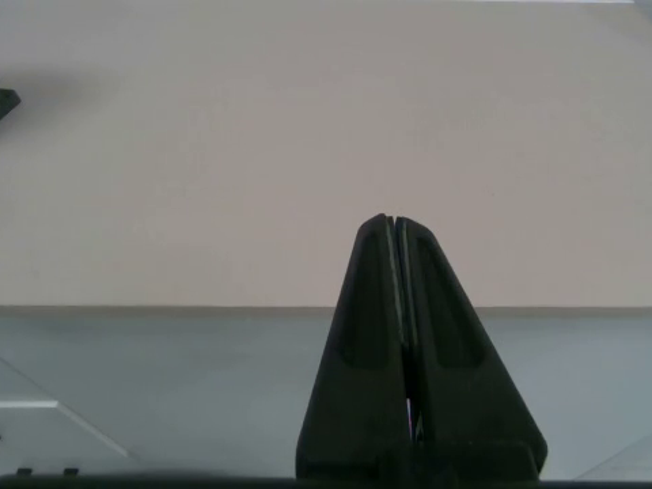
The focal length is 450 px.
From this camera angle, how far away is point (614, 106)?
1.731 ft

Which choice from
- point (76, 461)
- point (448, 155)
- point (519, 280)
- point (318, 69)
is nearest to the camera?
point (519, 280)

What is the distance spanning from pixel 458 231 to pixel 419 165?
0.328 feet

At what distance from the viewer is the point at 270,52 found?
0.638 meters

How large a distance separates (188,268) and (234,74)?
0.319 metres

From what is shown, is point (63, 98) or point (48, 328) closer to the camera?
point (48, 328)

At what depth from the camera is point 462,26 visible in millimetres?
687

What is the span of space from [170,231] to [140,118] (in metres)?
0.190

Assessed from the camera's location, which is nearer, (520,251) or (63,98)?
(520,251)

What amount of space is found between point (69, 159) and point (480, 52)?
55.4 cm

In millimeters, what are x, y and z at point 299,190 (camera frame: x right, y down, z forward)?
(-26, -55, 457)

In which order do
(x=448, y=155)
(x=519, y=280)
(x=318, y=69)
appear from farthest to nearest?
(x=318, y=69)
(x=448, y=155)
(x=519, y=280)

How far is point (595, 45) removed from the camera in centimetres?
62.4

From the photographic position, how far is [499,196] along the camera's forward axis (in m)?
0.440

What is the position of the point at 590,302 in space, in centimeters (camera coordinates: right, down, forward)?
(22.1, 4.8, 35.2)

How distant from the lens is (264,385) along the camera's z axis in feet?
1.641

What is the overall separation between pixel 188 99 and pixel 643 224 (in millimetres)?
526

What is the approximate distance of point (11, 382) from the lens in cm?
53.1

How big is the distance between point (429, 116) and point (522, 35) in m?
0.281

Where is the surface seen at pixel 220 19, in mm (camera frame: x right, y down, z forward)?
(-163, -351, 703)

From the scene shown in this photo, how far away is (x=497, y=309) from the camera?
358 millimetres

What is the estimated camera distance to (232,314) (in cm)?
38.7

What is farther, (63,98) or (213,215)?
(63,98)
